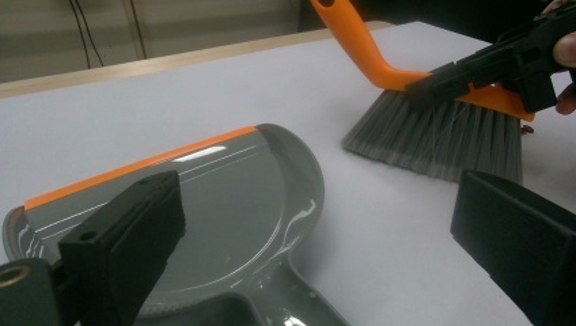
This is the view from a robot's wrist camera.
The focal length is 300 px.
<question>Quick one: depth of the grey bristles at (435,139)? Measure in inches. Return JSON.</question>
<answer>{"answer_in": 9.3}</answer>
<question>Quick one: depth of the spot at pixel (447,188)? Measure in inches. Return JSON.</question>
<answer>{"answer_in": 9.2}</answer>
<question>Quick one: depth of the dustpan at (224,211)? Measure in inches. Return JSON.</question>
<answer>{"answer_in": 7.9}</answer>
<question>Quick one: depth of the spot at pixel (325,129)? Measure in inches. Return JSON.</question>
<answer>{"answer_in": 11.4}</answer>
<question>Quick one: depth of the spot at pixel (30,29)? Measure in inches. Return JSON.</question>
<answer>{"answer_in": 40.5}</answer>
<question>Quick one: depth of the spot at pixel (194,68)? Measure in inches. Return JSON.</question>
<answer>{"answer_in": 14.8}</answer>
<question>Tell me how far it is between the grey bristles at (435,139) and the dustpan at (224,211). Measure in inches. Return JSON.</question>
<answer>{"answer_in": 6.8}</answer>
